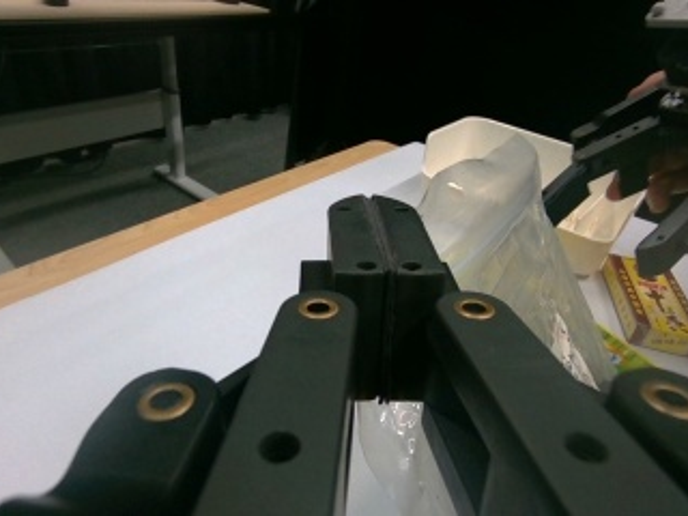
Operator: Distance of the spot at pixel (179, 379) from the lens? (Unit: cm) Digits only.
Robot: 6.2
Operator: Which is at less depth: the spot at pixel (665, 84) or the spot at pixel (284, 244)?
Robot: spot at pixel (665, 84)
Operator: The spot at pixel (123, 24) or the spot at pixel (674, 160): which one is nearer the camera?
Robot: spot at pixel (674, 160)
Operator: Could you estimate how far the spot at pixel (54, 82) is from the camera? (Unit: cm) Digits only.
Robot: 180.1
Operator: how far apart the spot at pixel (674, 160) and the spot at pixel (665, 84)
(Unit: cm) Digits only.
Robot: 4.6
